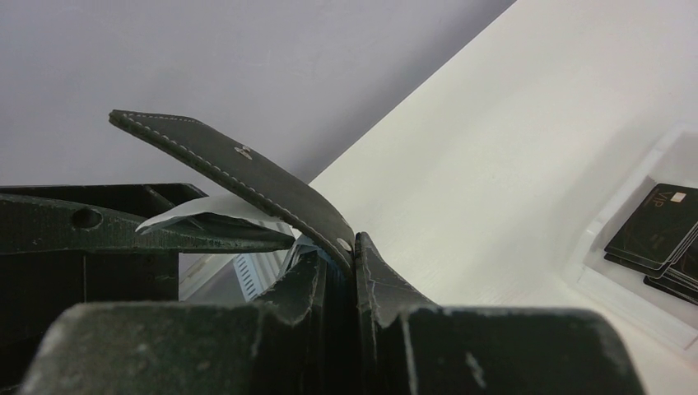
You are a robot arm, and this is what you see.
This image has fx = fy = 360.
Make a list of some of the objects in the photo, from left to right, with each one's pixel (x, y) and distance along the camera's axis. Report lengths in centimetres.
black VIP card: [663, 225], 35.0 cm
black VIP card: [667, 286], 33.7 cm
white plastic tray: [672, 321], 29.7 cm

